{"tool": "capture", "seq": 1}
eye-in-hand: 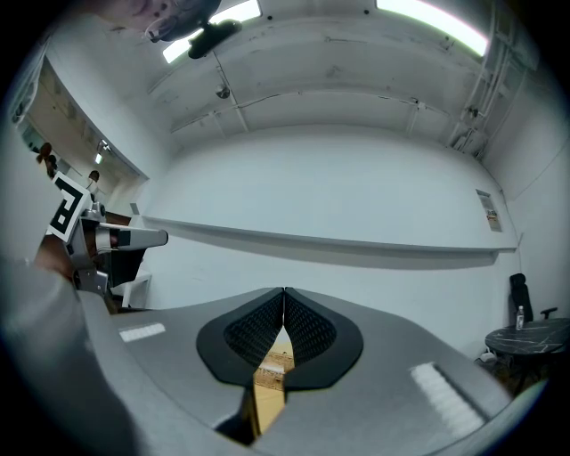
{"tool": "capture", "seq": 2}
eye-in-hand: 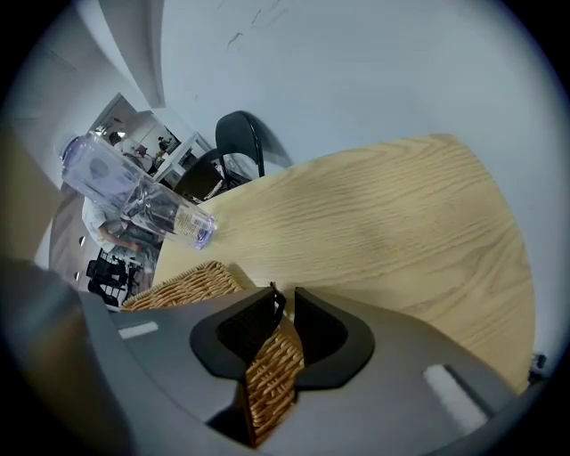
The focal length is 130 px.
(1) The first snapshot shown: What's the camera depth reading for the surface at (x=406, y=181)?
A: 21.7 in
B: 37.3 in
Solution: B
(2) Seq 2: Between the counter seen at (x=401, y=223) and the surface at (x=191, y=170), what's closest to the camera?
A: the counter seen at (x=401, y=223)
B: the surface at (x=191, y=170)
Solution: A
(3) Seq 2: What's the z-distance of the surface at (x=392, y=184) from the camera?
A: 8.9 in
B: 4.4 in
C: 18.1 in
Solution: B
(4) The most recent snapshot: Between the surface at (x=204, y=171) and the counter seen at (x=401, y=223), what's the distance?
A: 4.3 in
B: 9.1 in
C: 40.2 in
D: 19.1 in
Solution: C
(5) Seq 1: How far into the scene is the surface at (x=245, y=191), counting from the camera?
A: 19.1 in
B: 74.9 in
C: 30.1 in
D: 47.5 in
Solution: D
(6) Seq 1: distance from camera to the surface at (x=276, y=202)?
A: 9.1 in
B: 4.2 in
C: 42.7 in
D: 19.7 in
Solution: C
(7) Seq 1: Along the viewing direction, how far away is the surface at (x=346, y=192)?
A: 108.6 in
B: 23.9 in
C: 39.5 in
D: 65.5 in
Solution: C
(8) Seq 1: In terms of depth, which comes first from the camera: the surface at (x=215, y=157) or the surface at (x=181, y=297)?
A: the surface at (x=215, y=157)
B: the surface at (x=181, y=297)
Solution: B
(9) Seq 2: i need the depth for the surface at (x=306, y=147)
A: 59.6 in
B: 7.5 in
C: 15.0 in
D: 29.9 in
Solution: C
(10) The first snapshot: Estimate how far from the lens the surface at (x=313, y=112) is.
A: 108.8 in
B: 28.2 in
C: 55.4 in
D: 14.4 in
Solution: C
